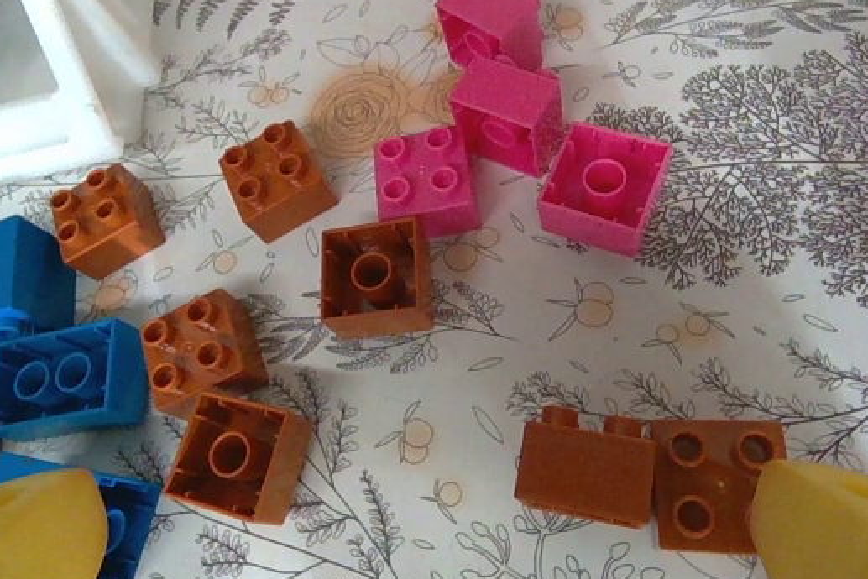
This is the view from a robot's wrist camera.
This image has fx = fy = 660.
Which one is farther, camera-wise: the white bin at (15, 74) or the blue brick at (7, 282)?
That would be the white bin.

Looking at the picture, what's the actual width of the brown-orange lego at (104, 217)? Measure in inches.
About 1.5 inches across.

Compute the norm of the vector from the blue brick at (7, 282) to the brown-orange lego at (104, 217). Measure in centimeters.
Around 3.9 centimeters, point to point.

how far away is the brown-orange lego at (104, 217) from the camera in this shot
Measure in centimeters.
24.3 centimeters or so.

